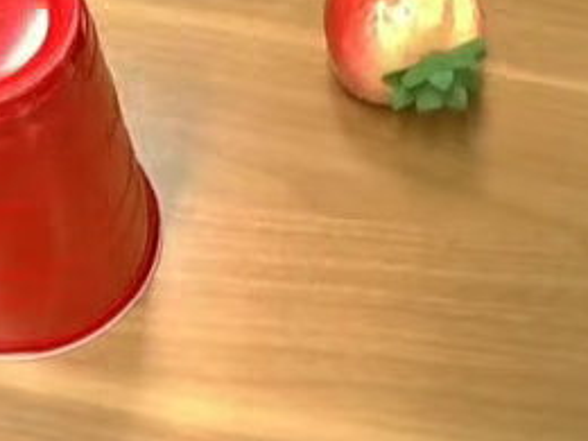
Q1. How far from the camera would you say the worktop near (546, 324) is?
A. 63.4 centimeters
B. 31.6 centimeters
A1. B

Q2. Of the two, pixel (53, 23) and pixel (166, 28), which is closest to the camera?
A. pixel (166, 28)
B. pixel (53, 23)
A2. B

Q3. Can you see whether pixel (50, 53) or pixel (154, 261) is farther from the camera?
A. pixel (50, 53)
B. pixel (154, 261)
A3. B

